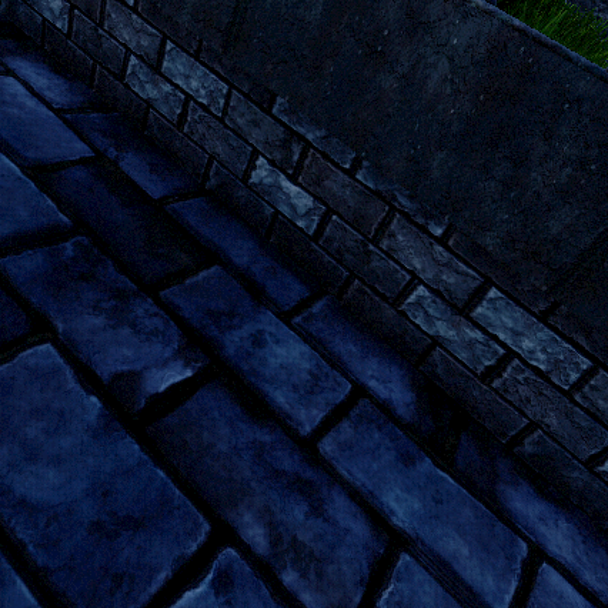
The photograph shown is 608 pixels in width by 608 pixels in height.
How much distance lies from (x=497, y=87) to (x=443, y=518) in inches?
44.9

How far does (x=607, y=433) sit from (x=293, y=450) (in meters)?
0.91

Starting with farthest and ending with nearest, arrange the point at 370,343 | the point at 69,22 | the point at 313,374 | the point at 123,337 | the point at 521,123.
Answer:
the point at 69,22, the point at 370,343, the point at 313,374, the point at 123,337, the point at 521,123

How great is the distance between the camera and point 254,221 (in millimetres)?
1802

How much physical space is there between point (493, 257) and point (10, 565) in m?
1.26

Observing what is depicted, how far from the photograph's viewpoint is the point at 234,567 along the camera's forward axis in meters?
1.02

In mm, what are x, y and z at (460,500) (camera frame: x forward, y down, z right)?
(1305, 532, 438)

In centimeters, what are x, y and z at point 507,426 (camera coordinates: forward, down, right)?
(150, 39, 67)

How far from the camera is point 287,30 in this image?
1377 mm

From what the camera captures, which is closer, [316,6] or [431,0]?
[431,0]

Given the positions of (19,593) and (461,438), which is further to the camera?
(461,438)

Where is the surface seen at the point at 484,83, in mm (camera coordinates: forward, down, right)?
(1105, -585, 479)

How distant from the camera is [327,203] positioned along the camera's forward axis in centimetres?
156

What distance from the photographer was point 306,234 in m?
1.68

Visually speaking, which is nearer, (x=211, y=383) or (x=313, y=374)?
(x=211, y=383)

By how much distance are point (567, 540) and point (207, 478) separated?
3.47 ft

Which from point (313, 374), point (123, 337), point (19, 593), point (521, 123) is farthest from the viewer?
point (313, 374)

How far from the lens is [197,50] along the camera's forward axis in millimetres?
1632

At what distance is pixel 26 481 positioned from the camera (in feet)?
3.23

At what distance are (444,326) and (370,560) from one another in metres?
0.69

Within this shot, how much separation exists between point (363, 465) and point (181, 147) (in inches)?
55.2

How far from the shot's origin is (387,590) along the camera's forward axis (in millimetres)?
1090

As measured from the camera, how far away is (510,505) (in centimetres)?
138
